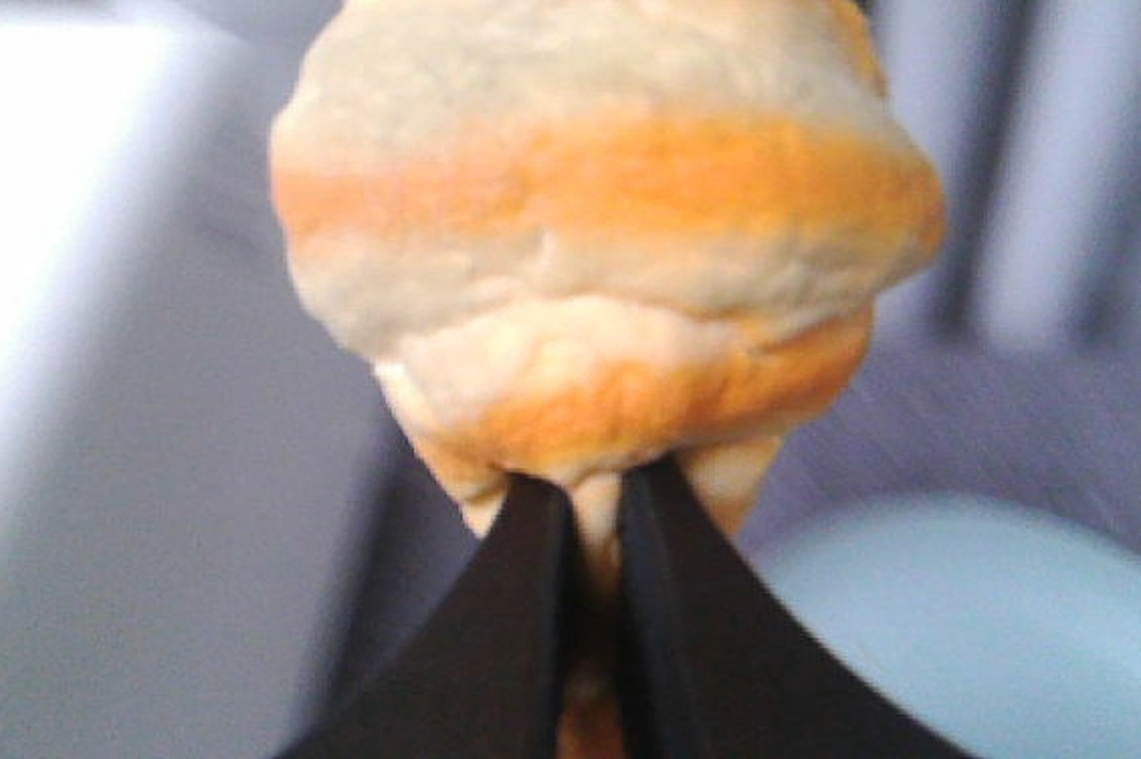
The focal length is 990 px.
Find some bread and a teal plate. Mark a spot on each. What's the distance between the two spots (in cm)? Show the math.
Bread: pixel (600, 174), depth ≈ 9.1 cm
Teal plate: pixel (1016, 640), depth ≈ 34.3 cm
Difference across the image ≈ 20.1 cm
Depth difference = 34.3 − 9.1 = 25.2 cm
Total distance = √(difference across the image² + depth difference²) = √(20.1² + 25.2²) = 32.2 cm
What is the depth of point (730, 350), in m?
0.10
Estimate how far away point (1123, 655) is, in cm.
33.3
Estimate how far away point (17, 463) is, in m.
0.20
